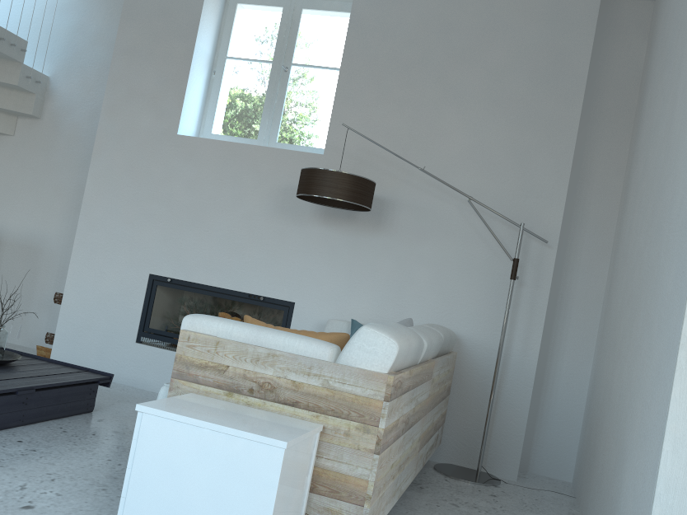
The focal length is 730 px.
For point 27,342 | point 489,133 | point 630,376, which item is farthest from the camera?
point 27,342

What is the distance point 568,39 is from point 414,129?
111 cm

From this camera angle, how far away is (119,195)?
17.5 ft

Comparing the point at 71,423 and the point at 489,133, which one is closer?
the point at 71,423

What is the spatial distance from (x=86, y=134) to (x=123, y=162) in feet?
3.09

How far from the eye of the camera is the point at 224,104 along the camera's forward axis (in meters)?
5.53

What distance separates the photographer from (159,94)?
17.4 feet

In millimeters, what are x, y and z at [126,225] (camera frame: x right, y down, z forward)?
(-1577, -233, 5288)

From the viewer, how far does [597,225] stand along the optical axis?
4.86 meters

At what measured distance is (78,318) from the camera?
5.32 m

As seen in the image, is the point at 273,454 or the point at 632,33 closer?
the point at 273,454

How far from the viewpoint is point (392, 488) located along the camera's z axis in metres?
2.85

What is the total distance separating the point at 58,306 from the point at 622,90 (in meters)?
4.60

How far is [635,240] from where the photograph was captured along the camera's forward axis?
365 cm

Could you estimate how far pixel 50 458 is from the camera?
3.16m

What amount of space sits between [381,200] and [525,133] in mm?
1012

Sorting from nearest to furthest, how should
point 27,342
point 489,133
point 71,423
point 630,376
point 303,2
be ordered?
point 630,376 < point 71,423 < point 489,133 < point 303,2 < point 27,342

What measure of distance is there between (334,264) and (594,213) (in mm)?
1756

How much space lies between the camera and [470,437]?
15.0 ft

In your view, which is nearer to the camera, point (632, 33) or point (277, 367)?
point (277, 367)

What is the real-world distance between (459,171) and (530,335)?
1.13m

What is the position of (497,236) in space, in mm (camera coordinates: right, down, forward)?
(976, -130, 4626)

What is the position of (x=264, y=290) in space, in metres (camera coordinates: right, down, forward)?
(-0.54, 0.22, 4.98)
